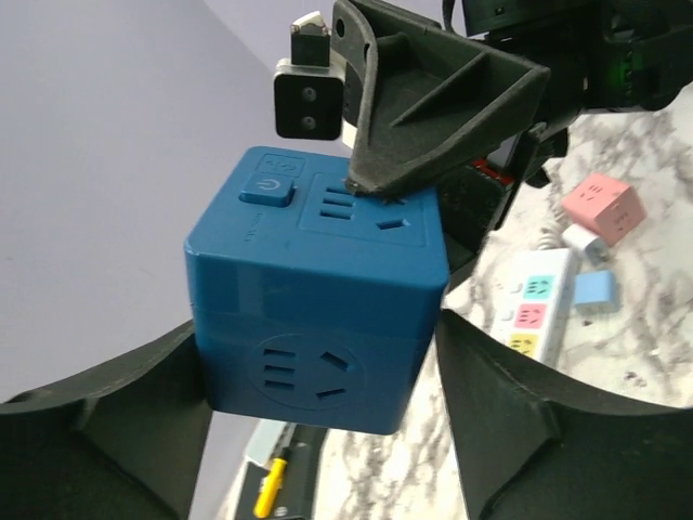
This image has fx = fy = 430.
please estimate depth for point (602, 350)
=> It's 46.4 centimeters away.
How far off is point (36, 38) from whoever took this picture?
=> About 65.2 centimeters from the camera.
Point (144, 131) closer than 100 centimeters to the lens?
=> yep
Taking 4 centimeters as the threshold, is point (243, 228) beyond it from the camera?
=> yep
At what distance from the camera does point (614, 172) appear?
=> I'd estimate 59.7 centimeters.
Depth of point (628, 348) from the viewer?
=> About 44.8 centimeters.
